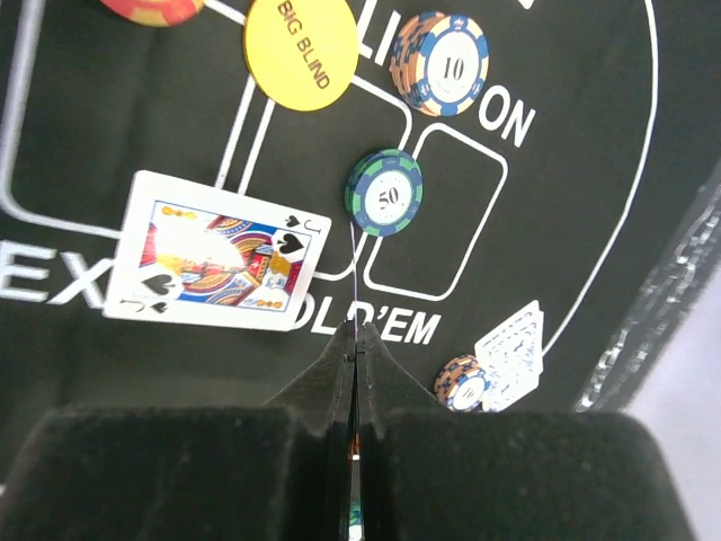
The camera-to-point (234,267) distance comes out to 20.1 cm.
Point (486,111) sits 23.4 cm from the camera.
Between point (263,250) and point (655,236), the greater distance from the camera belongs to point (655,236).
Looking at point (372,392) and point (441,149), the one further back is point (441,149).
